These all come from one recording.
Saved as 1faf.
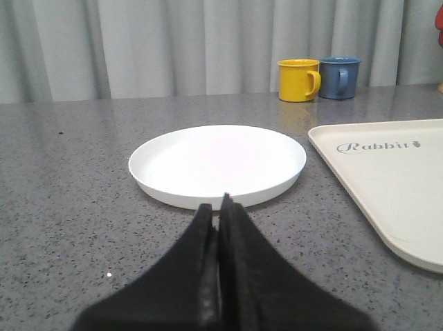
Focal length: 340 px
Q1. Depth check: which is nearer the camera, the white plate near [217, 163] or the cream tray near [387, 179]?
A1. the cream tray

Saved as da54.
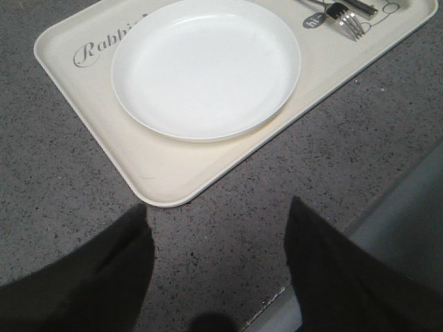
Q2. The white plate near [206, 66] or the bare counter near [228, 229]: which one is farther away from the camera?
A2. the white plate

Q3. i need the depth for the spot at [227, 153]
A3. 299 mm

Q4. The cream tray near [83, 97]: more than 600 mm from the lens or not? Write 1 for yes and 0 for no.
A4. 0

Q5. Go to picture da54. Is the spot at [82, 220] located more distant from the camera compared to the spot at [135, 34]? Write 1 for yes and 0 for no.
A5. 0

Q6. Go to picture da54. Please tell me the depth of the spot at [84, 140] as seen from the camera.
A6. 318 mm

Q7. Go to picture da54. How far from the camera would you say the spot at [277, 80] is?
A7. 331 mm

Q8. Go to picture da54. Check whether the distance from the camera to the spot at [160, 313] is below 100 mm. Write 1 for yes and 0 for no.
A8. 0

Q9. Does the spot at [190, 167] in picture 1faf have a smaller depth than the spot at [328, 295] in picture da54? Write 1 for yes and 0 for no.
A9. 0

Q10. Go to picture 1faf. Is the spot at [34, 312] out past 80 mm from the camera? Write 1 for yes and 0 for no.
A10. 1

